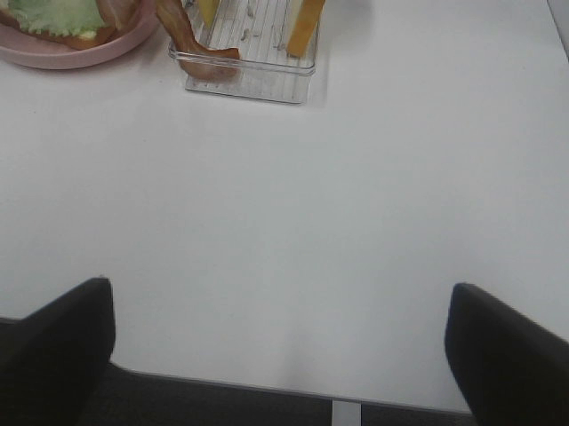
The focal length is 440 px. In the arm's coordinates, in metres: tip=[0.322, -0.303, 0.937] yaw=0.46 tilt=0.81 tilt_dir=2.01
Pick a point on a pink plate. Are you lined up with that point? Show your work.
Pink plate: at (20, 49)
Going straight down, the gripper lands at: (272, 370)
Offset right in the picture ~ -0.244 m
Offset up in the picture ~ 0.295 m
Picture right, in the arm's axes = (cos(yaw), sin(yaw)) = (cos(0.46), sin(0.46)) = (0.896, 0.444)
Picture up, in the arm's axes = (-sin(yaw), cos(yaw)) = (-0.444, 0.896)
Move = offset right * picture right + offset up * picture up = -0.244 * (0.896, 0.444) + 0.295 * (-0.444, 0.896) = (-0.350, 0.156) m
Target = tip + move = (0.322, -0.303) + (-0.350, 0.156) = (-0.028, -0.147) m
Distance to move = sqrt((-0.350)**2 + 0.156**2) = 0.383 m
Lined up (within 0.02 m)? 0.383 >= 0.02, so no
